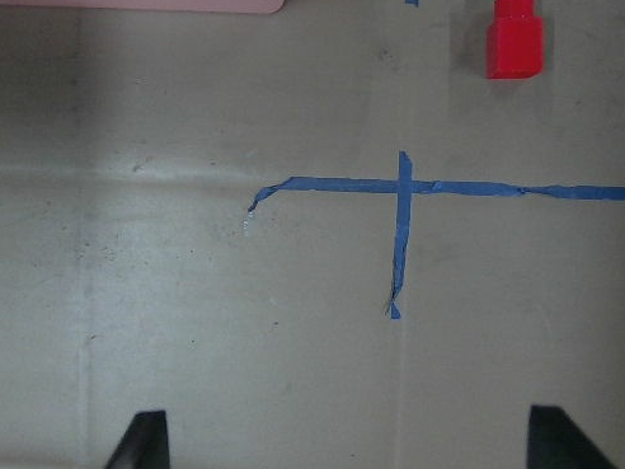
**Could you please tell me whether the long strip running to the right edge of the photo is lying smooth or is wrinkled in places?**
It is wrinkled and twisted in places.

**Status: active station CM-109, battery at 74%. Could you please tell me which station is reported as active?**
Station CM-109

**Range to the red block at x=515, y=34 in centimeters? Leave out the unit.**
40

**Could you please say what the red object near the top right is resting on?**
The grey, scuffed surface

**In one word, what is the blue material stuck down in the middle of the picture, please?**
Tape

